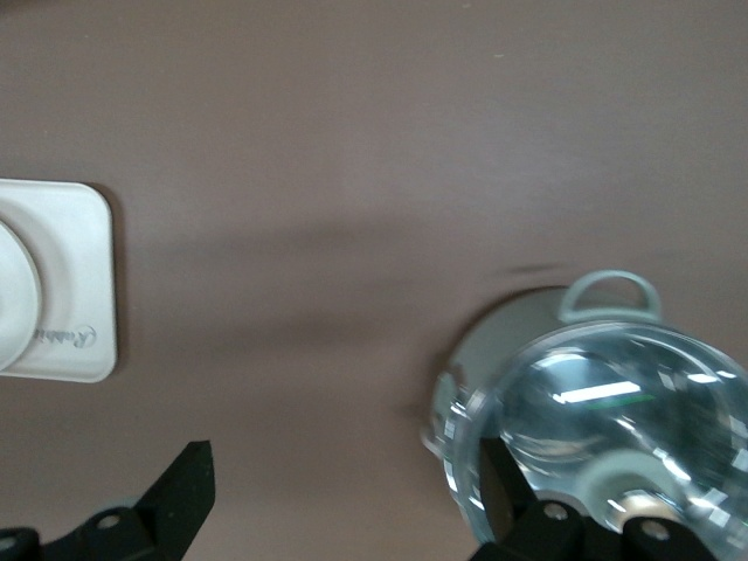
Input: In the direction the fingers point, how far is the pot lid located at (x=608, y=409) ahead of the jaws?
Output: 25.0 cm
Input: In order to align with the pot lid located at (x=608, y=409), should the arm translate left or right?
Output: right
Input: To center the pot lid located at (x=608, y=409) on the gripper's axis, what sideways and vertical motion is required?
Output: right: 23.2 cm, down: 9.0 cm
